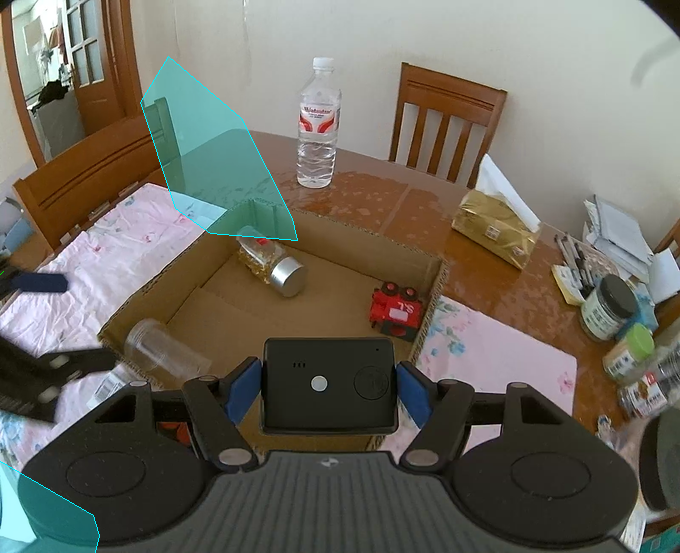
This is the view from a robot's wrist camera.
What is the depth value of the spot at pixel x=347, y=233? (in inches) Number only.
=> 13.8
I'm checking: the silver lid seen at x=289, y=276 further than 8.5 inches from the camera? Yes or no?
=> yes
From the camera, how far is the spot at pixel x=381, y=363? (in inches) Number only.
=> 5.2
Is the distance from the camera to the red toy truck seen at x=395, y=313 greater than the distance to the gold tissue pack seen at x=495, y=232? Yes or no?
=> no
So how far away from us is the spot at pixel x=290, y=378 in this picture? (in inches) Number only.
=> 5.0
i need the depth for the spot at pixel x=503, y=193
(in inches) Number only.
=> 14.8
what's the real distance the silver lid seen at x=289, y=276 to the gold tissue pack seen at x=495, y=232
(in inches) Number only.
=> 12.1
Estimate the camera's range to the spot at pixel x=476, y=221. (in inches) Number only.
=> 16.8
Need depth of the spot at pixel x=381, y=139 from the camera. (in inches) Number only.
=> 46.8
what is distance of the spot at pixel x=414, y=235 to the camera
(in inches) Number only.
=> 17.8
